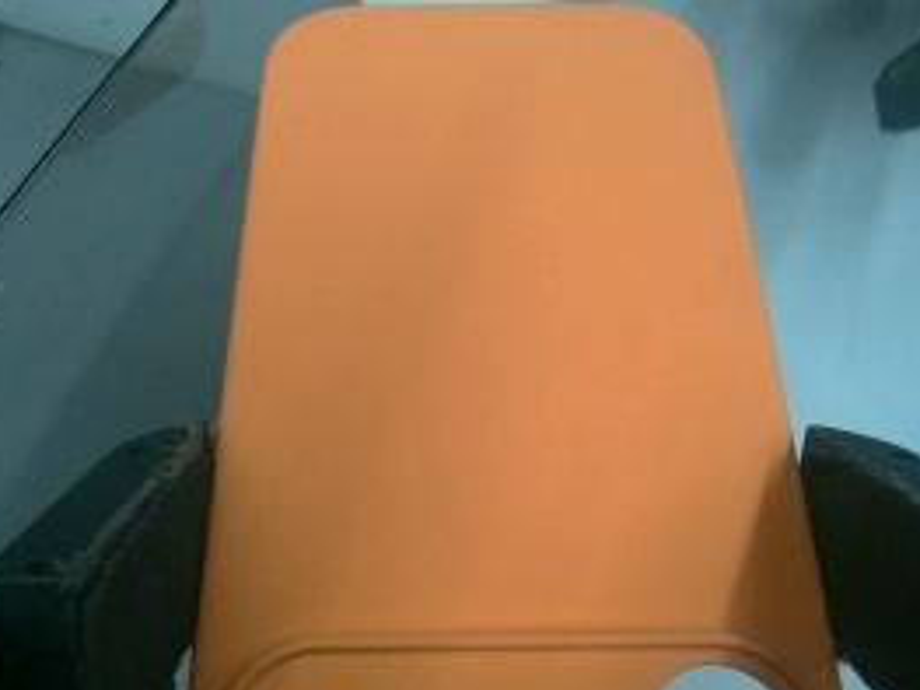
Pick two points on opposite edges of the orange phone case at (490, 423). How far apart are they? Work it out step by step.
Physical size ≈ 6.6 cm
Endpoints: (222, 423), (788, 423)
Size in pixels = 788 − 222 = 566 px
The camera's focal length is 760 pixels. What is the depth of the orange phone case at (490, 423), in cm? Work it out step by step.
Depth = focal length × physical size ÷ size in pixels = 760 × 6.6 ÷ 566 = 8.9 cm
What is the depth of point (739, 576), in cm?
8.2
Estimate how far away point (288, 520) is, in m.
0.084
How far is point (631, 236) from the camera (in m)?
0.099
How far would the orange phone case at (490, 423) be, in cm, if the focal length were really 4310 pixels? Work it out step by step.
Depth = focal length × physical size ÷ size in pixels = 4310 × 6.6 ÷ 566 = 50.3 cm
